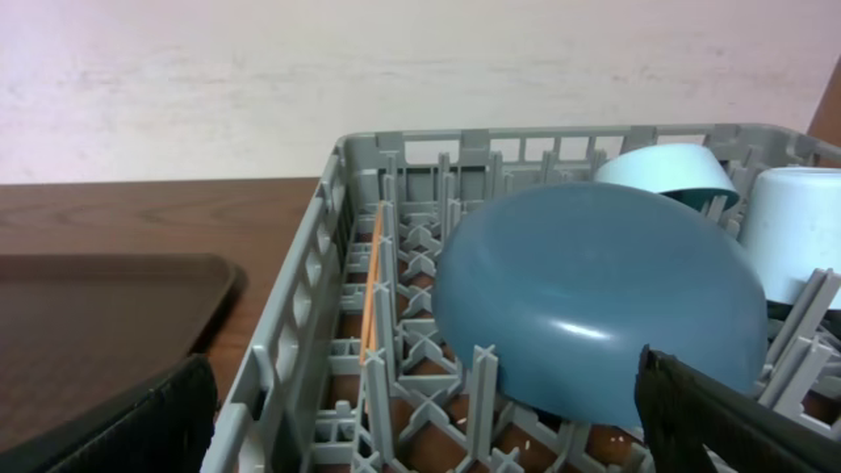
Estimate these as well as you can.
The brown tray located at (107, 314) is positioned to the gripper's left.
The gripper's remaining advance to be level with the brown tray is 0.229 m.
